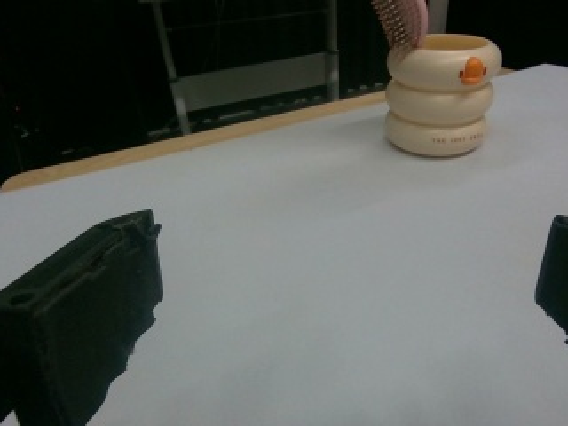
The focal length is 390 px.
> What's the depth of the surface at x=220, y=80 in this frame in centimetres? Digits only.
173.0
> Report the point-to-point distance between the surface at x=362, y=277 and the surface at x=373, y=213. (Unit: centimetres) Digits only.
7.5
> What's the distance from my viewpoint to the surface at x=208, y=222 in centimetres? Digits only.
31.3
> I'd like the distance from the camera to the surface at x=368, y=283. (Unit: centimetres) Digits only.
24.0
> From the camera, how far is the surface at x=348, y=336 in centimetres? Digits only.
20.8
> How far back from the lens is the surface at x=362, y=277 in centimetres? Digits only.
24.4
> What's the straight distance from the surface at x=348, y=336 over to the surface at x=220, y=80 in centimetres? Digits only.
168.5
